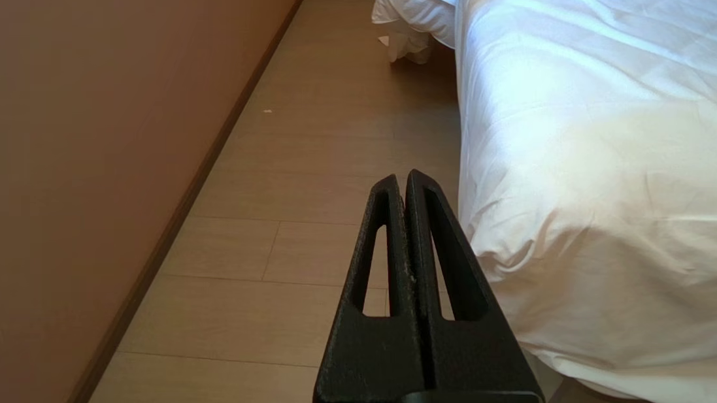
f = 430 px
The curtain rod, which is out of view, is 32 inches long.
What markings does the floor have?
It has thin, dark seam lines between its boards.
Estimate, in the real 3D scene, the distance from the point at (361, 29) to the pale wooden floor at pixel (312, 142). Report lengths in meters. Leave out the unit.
0.94
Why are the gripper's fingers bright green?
They aren't green; they're black.
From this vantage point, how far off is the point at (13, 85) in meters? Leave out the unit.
0.65
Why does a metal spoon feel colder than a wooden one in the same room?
Metal conducts heat away from your hand faster than wood does.
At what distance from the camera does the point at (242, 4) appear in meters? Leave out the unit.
1.53
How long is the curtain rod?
32 inches
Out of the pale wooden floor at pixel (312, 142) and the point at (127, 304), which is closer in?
point at (127, 304)
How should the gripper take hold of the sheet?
Gently pinch a loose fold.
